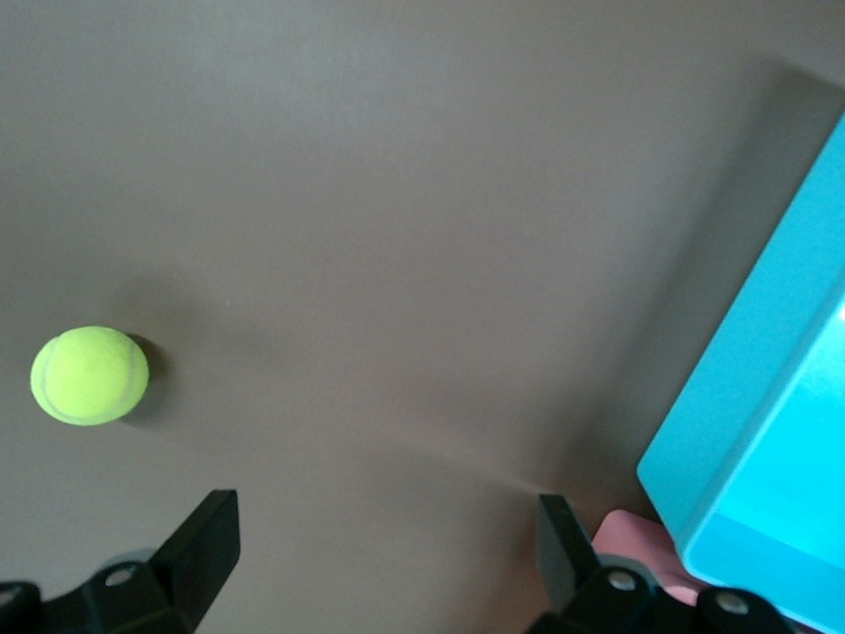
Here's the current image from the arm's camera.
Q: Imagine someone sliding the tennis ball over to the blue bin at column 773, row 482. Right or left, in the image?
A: right
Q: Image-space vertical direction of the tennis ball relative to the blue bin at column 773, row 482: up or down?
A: up
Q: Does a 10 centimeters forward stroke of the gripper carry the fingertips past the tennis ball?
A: no
